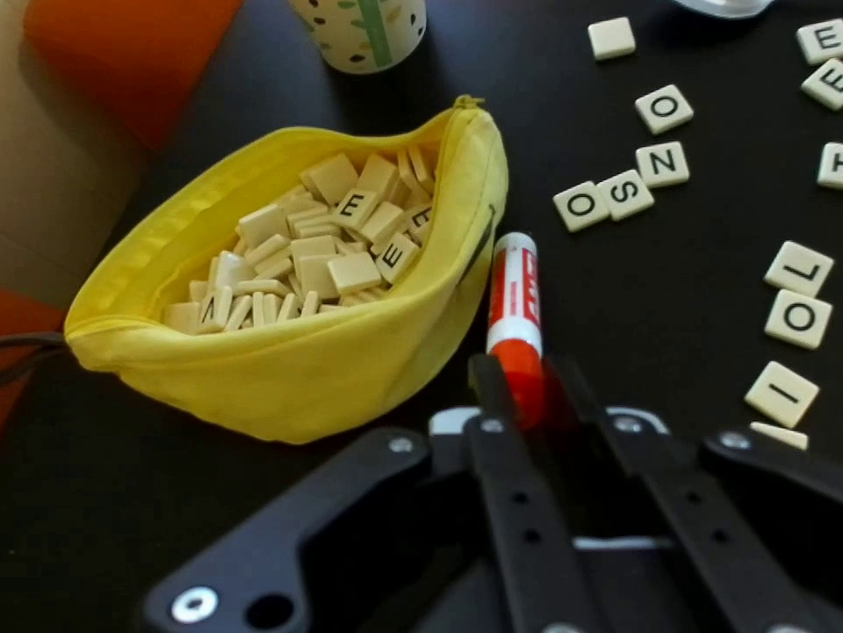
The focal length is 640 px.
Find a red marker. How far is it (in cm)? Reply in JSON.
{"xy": [515, 300], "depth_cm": 20.8}
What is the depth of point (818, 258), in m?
0.257
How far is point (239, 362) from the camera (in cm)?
23.6
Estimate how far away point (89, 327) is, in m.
0.246
